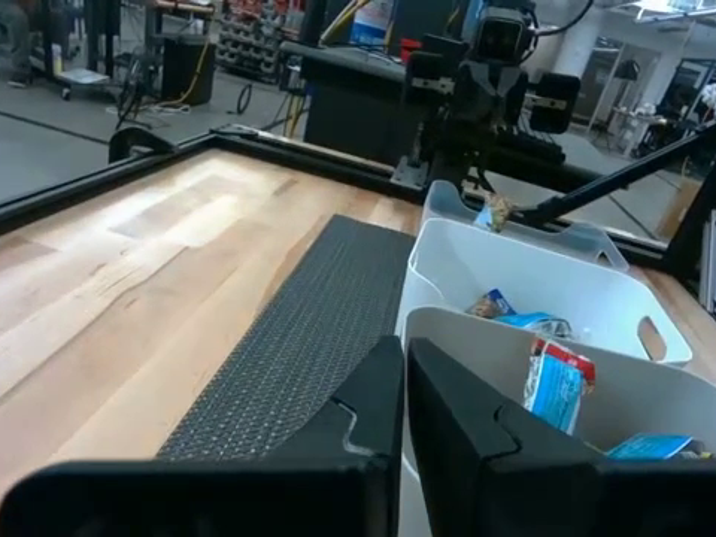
### The surface at [212, 384] and the surface at [44, 33]: which is further from the camera?
It's the surface at [44, 33].

### Depth estimate for the surface at [73, 437], please.
It's 29.5 centimeters away.

### Does the surface at [158, 419] lie beyond 20 centimeters of the camera?
Yes

### Estimate the distance from the camera to the surface at [118, 373].
Roughly 34.4 centimeters from the viewpoint.

